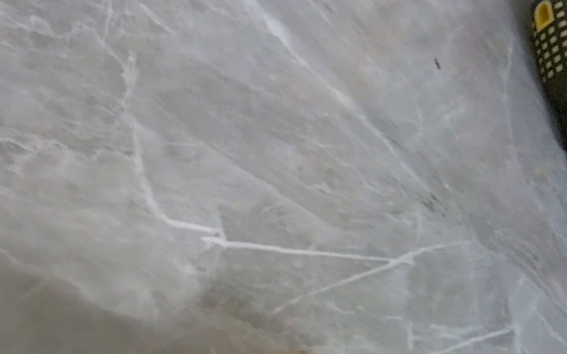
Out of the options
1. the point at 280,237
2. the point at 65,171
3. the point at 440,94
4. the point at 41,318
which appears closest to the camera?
the point at 41,318

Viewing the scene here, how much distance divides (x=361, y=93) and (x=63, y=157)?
0.473 feet

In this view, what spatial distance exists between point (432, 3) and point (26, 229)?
0.834 ft

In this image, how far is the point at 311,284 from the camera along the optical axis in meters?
0.179

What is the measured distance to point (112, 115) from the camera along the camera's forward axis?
0.154 metres

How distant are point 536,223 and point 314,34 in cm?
14.6

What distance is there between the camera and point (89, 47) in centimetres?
15.9

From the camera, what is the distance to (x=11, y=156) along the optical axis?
12.7 cm

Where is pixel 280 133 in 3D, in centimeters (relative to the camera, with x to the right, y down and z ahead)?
(-0.3, -1.5, 19.9)

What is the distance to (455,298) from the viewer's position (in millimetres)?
226

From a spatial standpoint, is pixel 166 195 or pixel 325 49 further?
pixel 325 49

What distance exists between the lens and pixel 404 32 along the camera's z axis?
0.279m

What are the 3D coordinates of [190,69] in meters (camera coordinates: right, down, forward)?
(-0.036, -0.038, 0.183)

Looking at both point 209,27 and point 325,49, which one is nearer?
point 209,27

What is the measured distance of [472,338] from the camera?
0.222 metres

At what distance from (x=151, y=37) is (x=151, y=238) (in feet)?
0.241

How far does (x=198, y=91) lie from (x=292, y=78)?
0.160 ft

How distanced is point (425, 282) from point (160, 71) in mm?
134

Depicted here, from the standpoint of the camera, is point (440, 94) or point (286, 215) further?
point (440, 94)

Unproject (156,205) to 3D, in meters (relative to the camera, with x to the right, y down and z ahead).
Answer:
(-0.041, 0.008, 0.151)

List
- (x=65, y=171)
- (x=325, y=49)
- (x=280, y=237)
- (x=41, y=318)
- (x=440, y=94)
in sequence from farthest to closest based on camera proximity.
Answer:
1. (x=440, y=94)
2. (x=325, y=49)
3. (x=280, y=237)
4. (x=65, y=171)
5. (x=41, y=318)

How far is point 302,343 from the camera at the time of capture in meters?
0.166

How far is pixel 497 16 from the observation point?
0.346m
